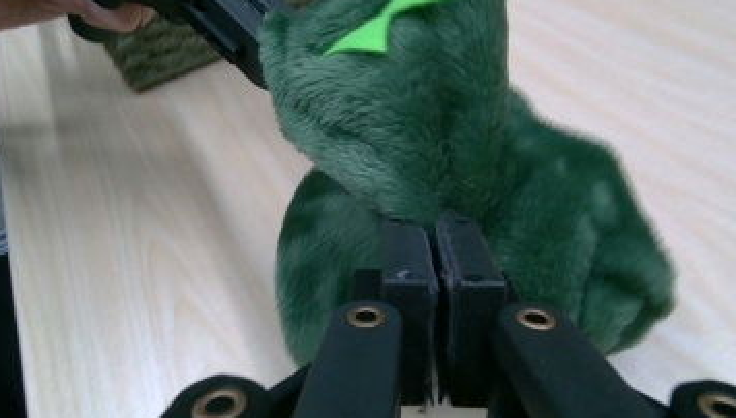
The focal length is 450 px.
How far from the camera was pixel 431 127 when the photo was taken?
0.318 feet

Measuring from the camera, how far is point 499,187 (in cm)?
11.0

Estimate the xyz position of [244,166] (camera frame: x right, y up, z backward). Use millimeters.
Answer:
(-72, 25, -265)

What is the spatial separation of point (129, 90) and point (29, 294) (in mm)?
172

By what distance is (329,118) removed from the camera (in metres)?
0.098

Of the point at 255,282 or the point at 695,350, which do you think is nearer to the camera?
the point at 695,350

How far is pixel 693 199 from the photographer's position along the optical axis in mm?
210

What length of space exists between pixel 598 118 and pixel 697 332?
5.06 inches

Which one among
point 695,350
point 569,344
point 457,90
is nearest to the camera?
point 569,344

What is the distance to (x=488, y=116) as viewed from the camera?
9.7 centimetres

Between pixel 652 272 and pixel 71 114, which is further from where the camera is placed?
pixel 71 114

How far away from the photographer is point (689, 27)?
298 mm

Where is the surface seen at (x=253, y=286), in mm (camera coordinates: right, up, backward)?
(-53, -36, -211)

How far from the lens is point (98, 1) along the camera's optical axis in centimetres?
16.7

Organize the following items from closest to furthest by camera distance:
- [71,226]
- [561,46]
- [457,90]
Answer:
[457,90]
[71,226]
[561,46]

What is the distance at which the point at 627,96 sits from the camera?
26.2 centimetres

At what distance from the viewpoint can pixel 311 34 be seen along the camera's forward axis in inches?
3.87

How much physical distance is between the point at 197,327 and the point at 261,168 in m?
0.098

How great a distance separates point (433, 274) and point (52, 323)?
21.3 centimetres

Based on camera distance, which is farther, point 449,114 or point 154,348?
point 154,348

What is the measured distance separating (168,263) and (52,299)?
0.057m

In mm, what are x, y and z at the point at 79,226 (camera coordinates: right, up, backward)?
(-159, -10, -251)
